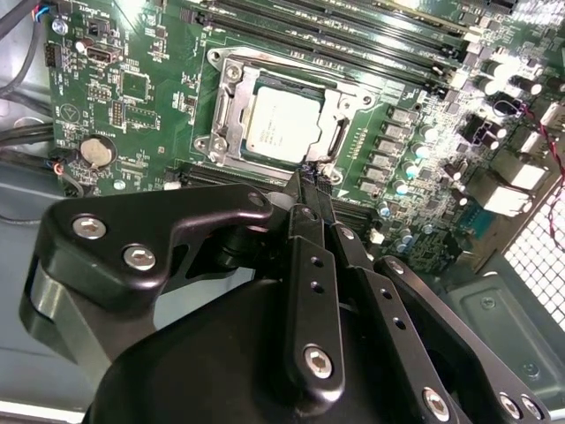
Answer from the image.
Identify whichever of the spot at <122, 344> and the spot at <278, 140> lies farther from the camera. The spot at <278, 140>
Identify the one closer to the camera: the spot at <293, 158> or the spot at <385, 369>. The spot at <385, 369>
Which object lies further away from the lens, the spot at <212, 181> or the spot at <92, 223>? The spot at <212, 181>
Between the spot at <212, 181> and the spot at <278, 140>, what's the distance? Approx. 5.8 centimeters
The spot at <202, 361> — depth? Approx. 6.4 centimeters
Not the pixel distance, the real one: how far is the spot at <202, 361> from the spot at <122, 344>? Approx. 1.6 centimeters
